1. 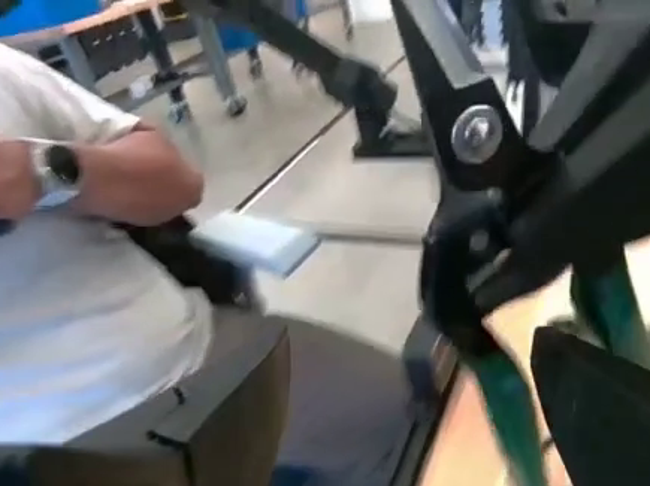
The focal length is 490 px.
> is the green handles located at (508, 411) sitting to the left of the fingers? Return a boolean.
false
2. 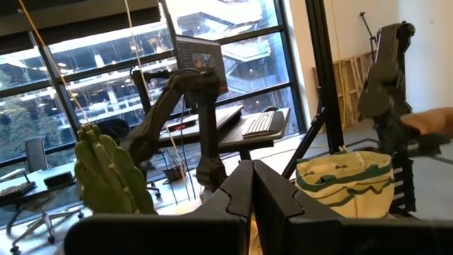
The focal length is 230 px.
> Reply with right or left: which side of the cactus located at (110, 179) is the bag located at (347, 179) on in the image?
right
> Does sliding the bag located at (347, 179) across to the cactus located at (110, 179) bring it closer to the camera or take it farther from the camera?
closer
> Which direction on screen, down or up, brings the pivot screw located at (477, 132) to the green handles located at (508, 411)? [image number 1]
down
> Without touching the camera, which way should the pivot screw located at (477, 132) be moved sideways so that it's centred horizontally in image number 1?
left
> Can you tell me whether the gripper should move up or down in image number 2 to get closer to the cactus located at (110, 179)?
down
